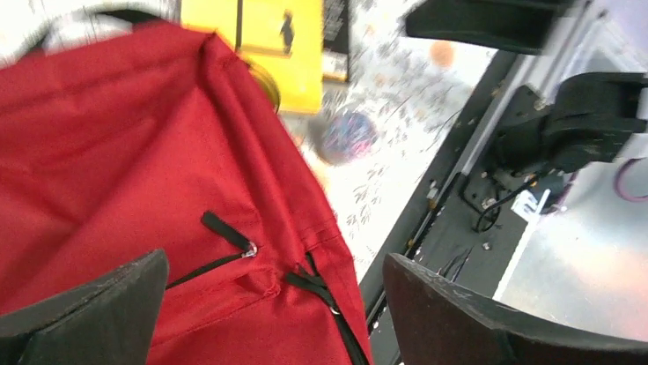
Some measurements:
* **sideways offset of the partly parted zipper at (306, 280) from fingertips:** 2.7 centimeters to the right
* **sideways offset of the yellow book from fingertips:** 0.7 centimeters to the left
* **TCP to the yellow book along tool axis:** 32.1 centimeters
* **forward end effector travel left to the partly parted zipper at (306, 280):** 7.7 centimeters
